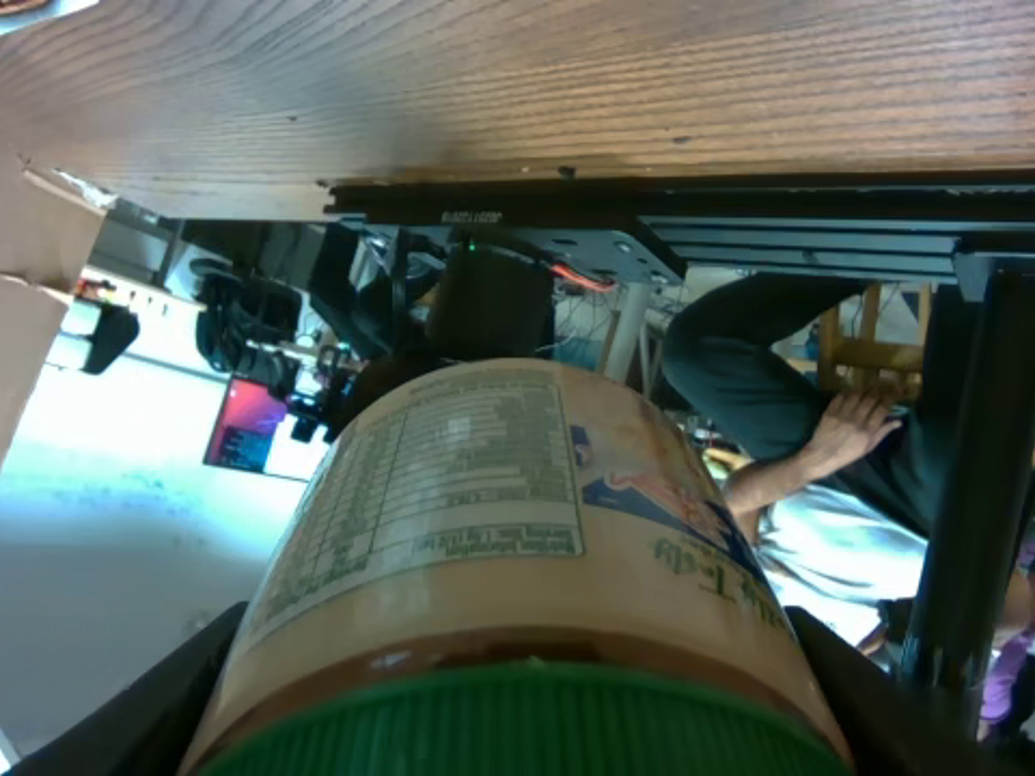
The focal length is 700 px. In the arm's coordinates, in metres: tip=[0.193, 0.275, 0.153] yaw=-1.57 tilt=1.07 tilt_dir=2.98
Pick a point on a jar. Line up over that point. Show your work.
Jar: pixel (499, 507)
Going straight down, the gripper lands at: (603, 420)
Gap right in the picture ≈ -0.010 m
Gap up in the picture ≈ 0.021 m (measured in the arm's xy plane; from this camera angle, the point appears below the landing spot)
Picture right, in the arm's axes = (cos(yaw), sin(yaw)) = (cos(-1.57), sin(-1.57)) = (0.001, -1.000)
Picture up, in the arm's axes = (-sin(yaw), cos(yaw)) = (1.000, 0.001)
Move = gap right × picture right + gap up × picture up = -0.010 × (0.001, -1.000) + 0.021 × (1.000, 0.001) = (0.021, 0.010) m
New position = tip + move = (0.193, 0.275) + (0.021, 0.010) = (0.214, 0.285) m
Distance to move = √(0.021² + 0.010²) = 0.023 m
Lined up before moving (within 0.02 m)? 0.023 ≥ 0.02, so no
